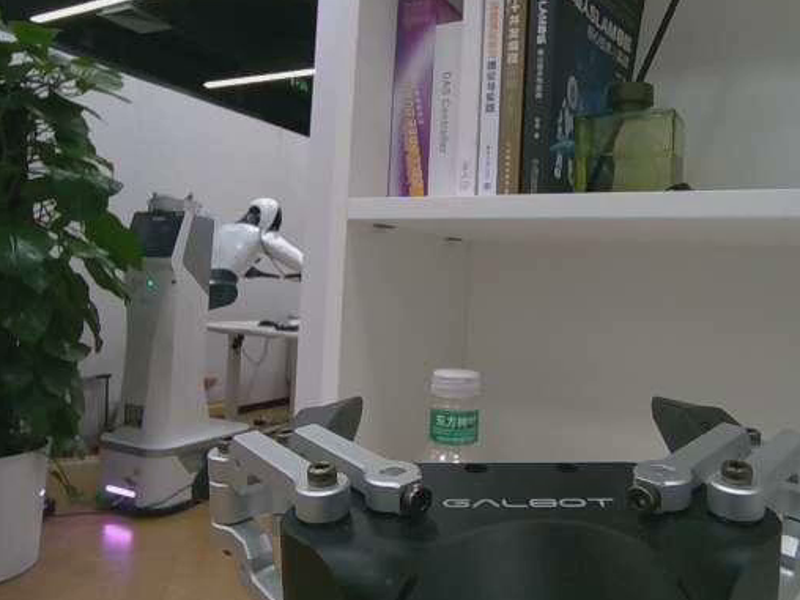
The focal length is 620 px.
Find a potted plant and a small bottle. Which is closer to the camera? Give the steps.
Potted plant: pixel (44, 227), depth ≈ 199.6 cm
Small bottle: pixel (454, 408), depth ≈ 50.1 cm
Depths: 50.1 < 199.6
Closer to the camera: small bottle
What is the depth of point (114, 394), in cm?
351.3
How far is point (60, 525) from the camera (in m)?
2.42
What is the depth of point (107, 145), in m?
3.65
